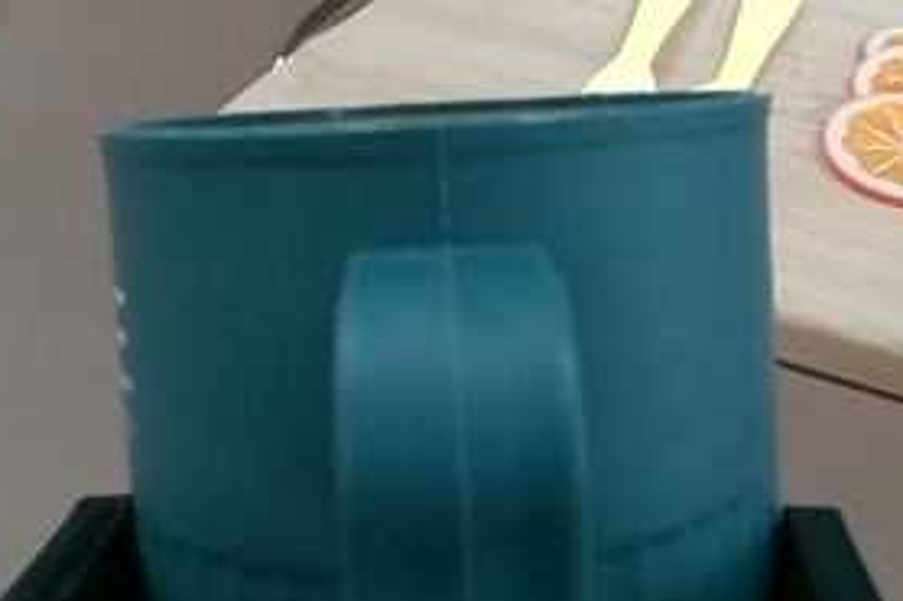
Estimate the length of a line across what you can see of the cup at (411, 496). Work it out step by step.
Real size ≈ 6.6 cm
Edge pixels: (139, 505), (775, 485)
Size in pixels = sqrt((775 - 139)^2 + (505 - 485)^2) = 636 px
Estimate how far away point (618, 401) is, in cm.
11.8
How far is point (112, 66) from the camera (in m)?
0.478
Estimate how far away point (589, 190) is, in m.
0.116
